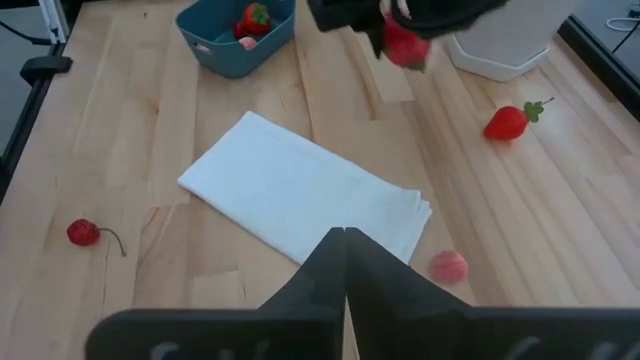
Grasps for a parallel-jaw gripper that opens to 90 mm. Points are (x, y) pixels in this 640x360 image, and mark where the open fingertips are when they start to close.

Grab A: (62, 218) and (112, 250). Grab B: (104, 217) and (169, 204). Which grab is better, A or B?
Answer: A

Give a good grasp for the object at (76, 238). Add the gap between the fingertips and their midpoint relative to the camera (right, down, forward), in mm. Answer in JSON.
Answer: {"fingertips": [[56, 240], [115, 226]], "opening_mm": 53, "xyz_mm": [-223, 50, 310]}

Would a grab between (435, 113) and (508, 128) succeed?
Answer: No

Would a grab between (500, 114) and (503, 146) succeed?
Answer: Yes

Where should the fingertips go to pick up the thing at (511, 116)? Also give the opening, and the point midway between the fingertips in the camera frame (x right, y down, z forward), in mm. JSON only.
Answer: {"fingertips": [[465, 120], [540, 139]], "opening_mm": 83, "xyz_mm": [211, -59, 369]}

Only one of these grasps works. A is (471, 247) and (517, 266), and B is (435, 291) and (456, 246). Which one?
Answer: B

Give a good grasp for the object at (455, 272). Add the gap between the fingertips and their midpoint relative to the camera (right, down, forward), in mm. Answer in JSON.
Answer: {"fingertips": [[441, 290], [452, 247]], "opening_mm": 42, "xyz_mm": [115, 77, 288]}

